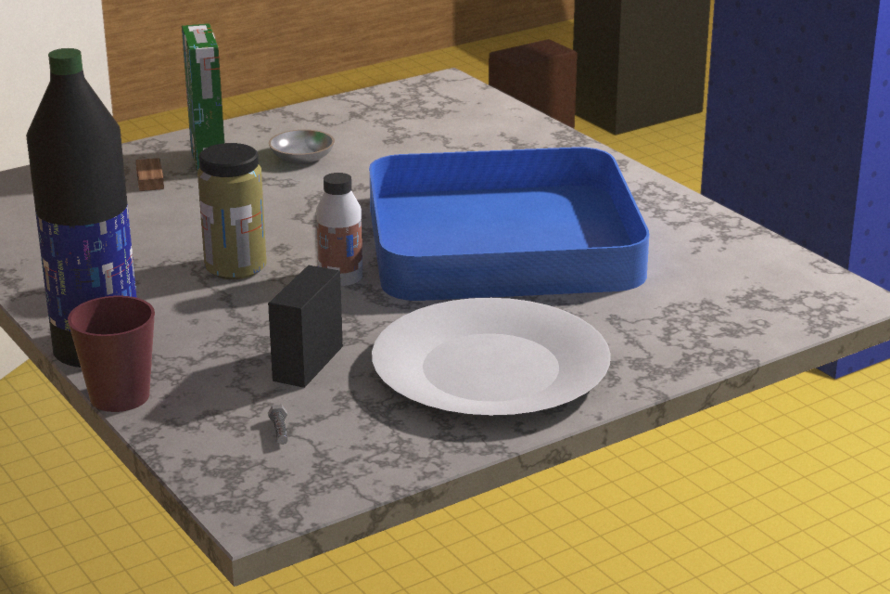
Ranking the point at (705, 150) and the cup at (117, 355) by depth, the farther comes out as the point at (705, 150).
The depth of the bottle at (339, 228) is 1.82m.
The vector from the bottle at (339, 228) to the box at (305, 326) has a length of 0.21m.
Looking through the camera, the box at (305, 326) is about 1.63m away.
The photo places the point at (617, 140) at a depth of 4.22m.
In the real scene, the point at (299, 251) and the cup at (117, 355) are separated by 0.39m, point to point.
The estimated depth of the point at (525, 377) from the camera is 1.67m.
